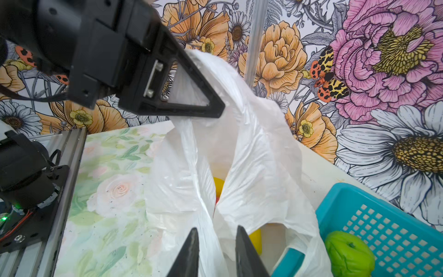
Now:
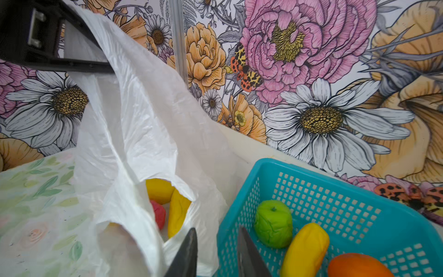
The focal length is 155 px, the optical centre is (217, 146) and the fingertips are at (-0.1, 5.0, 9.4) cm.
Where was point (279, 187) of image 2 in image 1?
[356, 220]
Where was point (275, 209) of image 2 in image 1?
[353, 246]
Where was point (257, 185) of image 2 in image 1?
[331, 211]
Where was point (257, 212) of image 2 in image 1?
[328, 240]
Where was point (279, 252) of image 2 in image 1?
out of view
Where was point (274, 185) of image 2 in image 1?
[349, 217]
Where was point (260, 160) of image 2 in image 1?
[338, 184]
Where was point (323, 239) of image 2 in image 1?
out of view
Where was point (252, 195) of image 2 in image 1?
[324, 222]
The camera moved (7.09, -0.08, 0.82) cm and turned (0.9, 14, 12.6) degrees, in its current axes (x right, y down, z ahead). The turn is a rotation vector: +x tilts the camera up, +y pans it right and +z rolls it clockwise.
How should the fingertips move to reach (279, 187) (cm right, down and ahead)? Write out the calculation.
In image 1: (356, 220)
Lens distortion: small
Without the rotation = (356, 220) rotated by (-0.9, -14, -12.6) degrees = (310, 187)
Disparity in x = 310 - 279 = 31 px
Pixels from centre = 310 - 217 = 93 px
Depth = (focal length * move right - pixels from centre * move ahead) / disparity = (155 * 7.09 - 93 * 0.82) / 31 = (1098.95 - 76.26) / 31 = 1022.69 / 31 = 33.0 cm
Right of the camera ~ 13.1 cm
Down from the camera ~ 8.0 cm
From the fingertips = (right, down, depth) - fingertips = (13.1, 8.0, 33.0) - (-0.1, 5.0, 9.4) = (13.2, 3.0, 23.6) cm
Between the fingers? no
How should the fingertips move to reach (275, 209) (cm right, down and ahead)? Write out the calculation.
In image 1: (353, 246)
Lens distortion: small
Without the rotation = (353, 246) rotated by (-0.9, -14, -12.6) degrees = (312, 209)
Disparity in x = 312 - 275 = 37 px
Pixels from centre = 312 - 217 = 95 px
Depth = (focal length * move right - pixels from centre * move ahead) / disparity = (155 * 7.09 - 95 * 0.82) / 37 = (1098.95 - 77.9) / 37 = 1021.05 / 37 = 27.6 cm
Right of the camera ~ 10.4 cm
Down from the camera ~ 10.5 cm
From the fingertips = (right, down, depth) - fingertips = (10.4, 10.5, 27.6) - (-0.1, 5.0, 9.4) = (10.5, 5.5, 18.2) cm
Between the fingers? no
